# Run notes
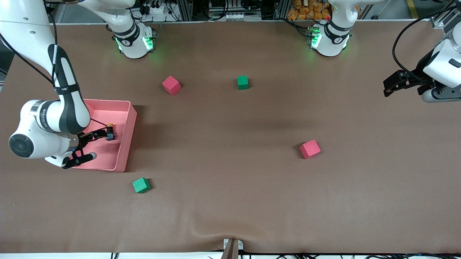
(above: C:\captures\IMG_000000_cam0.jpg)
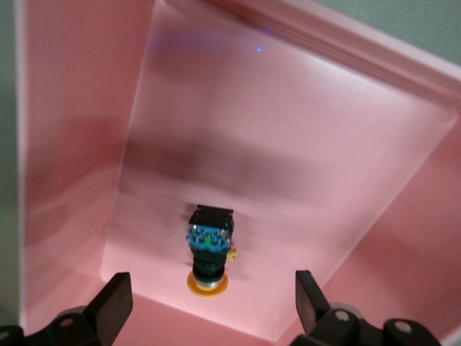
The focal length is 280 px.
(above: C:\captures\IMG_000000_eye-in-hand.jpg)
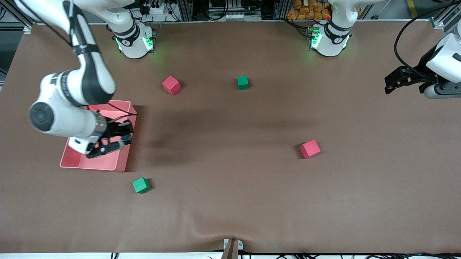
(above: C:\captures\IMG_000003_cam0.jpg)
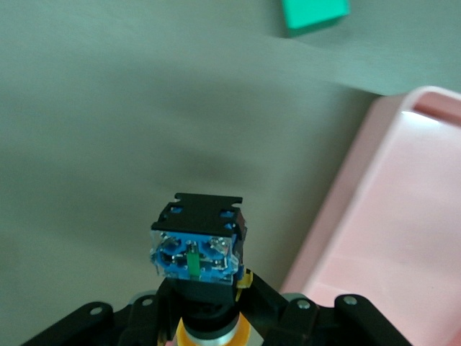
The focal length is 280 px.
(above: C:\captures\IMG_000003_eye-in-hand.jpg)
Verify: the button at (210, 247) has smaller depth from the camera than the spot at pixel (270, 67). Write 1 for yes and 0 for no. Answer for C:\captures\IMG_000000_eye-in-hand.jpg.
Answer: 0
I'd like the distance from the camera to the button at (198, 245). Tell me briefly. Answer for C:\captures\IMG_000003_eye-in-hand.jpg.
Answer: Maybe 10.2 cm.
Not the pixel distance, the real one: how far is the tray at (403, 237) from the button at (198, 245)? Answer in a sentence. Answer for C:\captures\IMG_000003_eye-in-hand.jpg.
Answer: I'd say 31.9 cm.
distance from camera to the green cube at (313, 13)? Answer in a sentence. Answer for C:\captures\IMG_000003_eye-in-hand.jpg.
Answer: The camera is 23.6 cm from the green cube at (313, 13).
